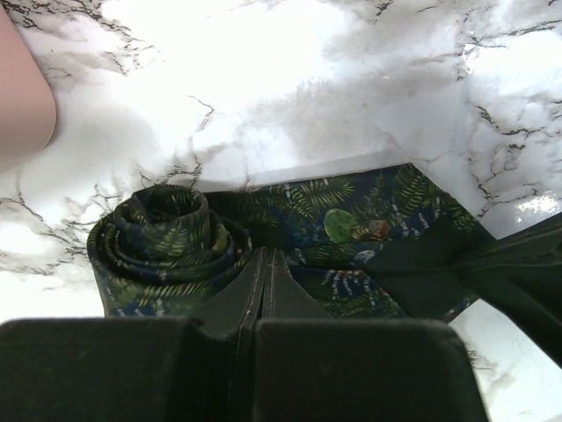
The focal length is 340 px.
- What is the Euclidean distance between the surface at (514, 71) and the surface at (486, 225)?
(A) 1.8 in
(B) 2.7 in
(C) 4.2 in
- B
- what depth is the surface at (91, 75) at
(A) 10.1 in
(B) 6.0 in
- B
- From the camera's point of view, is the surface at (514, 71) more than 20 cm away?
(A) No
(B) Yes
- A
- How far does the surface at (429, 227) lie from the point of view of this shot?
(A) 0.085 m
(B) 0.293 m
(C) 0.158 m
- C
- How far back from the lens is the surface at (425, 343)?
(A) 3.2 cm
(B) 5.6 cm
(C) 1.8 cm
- A
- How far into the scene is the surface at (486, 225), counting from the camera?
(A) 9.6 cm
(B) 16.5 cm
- B
